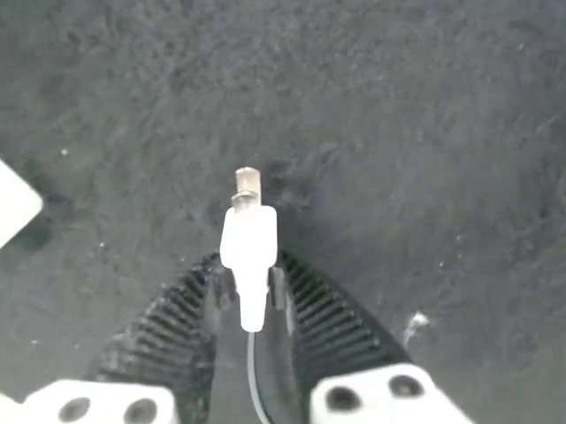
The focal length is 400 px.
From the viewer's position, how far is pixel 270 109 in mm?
114

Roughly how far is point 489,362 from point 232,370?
10.0 centimetres

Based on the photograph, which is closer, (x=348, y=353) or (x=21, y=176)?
(x=348, y=353)

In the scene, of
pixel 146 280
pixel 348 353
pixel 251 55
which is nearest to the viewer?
pixel 348 353

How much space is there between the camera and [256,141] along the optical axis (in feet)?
0.39

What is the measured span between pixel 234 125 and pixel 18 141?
65 millimetres

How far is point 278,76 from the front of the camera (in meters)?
0.11

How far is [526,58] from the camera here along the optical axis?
0.10m

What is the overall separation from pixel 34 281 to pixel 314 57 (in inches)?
4.85

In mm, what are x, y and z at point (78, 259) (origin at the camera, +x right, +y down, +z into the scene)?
(-69, 18, 139)

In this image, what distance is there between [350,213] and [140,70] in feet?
0.24

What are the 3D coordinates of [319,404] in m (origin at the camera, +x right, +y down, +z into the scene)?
(0.008, 0.036, 0.073)

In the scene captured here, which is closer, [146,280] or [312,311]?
[312,311]

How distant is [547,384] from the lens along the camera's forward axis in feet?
0.53

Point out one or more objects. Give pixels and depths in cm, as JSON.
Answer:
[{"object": "small white two-prong plug", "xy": [249, 240], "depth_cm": 11.0}]

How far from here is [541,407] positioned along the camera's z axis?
6.54 inches

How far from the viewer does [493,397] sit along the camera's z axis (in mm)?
164

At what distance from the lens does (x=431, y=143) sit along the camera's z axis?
0.382 feet
